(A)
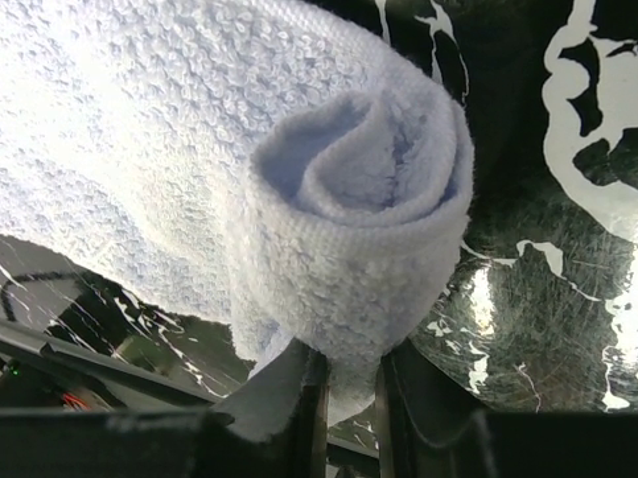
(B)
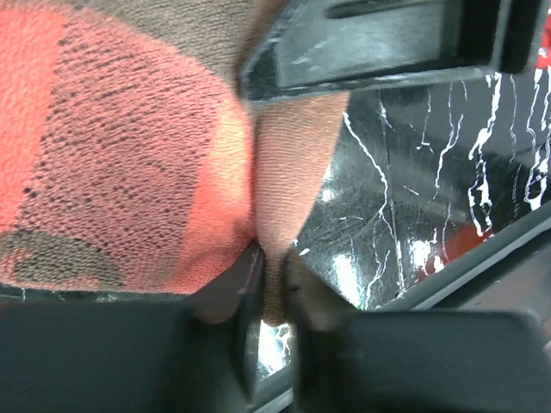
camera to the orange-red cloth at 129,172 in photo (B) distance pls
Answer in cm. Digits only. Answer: 10.4
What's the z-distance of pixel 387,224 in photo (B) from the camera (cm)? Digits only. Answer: 19.0
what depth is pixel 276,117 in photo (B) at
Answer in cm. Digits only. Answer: 12.0
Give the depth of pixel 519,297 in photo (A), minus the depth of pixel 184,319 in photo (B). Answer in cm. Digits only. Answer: 8.9
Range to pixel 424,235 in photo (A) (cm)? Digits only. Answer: 8.9
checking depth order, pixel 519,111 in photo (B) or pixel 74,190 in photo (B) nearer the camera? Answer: pixel 74,190 in photo (B)
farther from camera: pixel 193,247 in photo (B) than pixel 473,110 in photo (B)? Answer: No.
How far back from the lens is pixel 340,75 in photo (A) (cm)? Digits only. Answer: 10.1
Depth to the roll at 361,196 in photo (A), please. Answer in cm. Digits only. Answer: 9.2
